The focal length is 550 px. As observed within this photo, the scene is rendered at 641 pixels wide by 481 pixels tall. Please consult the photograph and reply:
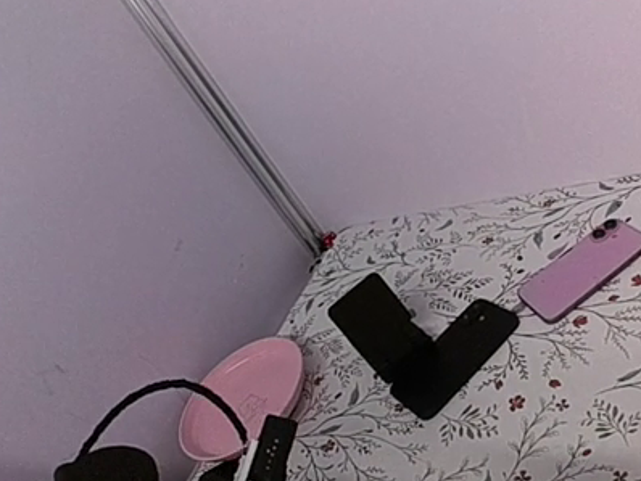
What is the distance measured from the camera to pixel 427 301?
0.646 meters

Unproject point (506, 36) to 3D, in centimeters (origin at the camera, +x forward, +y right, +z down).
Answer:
(56.7, 20.4, -23.4)

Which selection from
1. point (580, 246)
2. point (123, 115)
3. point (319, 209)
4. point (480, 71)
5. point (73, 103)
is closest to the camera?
point (580, 246)

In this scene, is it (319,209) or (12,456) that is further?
(319,209)

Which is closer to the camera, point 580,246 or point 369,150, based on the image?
point 580,246

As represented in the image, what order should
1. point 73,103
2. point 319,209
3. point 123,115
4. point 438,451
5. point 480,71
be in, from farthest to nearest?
1. point 319,209
2. point 123,115
3. point 73,103
4. point 480,71
5. point 438,451

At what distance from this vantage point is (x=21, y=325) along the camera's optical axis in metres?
0.594

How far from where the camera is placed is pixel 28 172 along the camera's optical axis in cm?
62.3

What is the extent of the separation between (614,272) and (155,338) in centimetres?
58.1

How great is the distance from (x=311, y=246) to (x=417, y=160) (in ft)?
0.924

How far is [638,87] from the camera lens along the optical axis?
52.3 cm

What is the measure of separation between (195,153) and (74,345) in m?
0.335

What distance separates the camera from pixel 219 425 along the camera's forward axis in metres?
0.676

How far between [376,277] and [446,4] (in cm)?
32.0

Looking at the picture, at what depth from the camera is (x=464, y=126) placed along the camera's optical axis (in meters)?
0.678

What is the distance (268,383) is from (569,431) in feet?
1.305

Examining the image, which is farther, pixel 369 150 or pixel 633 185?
pixel 369 150

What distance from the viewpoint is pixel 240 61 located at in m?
0.773

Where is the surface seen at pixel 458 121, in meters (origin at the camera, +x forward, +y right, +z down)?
(0.678, 0.174, -0.154)

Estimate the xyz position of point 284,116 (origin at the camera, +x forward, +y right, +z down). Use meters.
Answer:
(0.812, -0.056, -0.186)

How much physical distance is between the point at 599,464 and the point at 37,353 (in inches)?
24.20

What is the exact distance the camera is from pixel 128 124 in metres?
0.736

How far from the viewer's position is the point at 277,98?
791 mm
